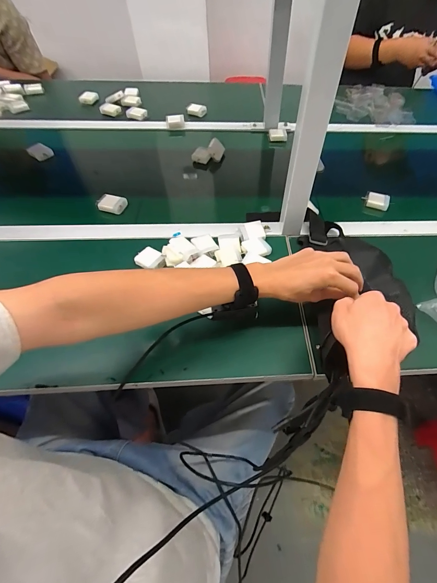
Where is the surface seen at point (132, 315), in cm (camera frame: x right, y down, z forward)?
(-10.1, 2.8, 36.9)

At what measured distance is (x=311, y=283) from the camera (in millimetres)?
406

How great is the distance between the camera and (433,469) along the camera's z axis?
0.926 m

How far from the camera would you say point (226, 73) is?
173.7 cm

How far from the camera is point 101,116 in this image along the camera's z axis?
0.933m

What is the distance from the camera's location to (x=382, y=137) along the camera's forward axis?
0.893m

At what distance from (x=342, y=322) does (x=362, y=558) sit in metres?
0.206

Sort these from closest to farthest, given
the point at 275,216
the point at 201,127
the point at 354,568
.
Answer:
the point at 354,568, the point at 275,216, the point at 201,127

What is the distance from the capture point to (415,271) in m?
0.561

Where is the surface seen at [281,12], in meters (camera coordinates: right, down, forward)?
(0.148, -0.632, 0.652)

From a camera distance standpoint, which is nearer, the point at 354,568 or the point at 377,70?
the point at 354,568

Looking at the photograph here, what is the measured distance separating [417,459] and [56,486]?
46.00 inches

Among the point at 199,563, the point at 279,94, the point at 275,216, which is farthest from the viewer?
the point at 279,94

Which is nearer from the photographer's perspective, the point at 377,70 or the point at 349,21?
the point at 349,21

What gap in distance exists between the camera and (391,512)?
22.6 centimetres

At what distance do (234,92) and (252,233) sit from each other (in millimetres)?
792

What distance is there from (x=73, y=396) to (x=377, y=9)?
4.887 feet

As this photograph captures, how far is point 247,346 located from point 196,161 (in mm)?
535

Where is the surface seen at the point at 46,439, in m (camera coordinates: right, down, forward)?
(-0.311, 0.272, 0.580)

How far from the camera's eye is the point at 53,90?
1053mm

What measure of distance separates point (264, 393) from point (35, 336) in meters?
0.478

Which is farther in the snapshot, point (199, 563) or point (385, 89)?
point (385, 89)

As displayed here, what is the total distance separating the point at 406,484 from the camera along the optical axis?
0.961 meters
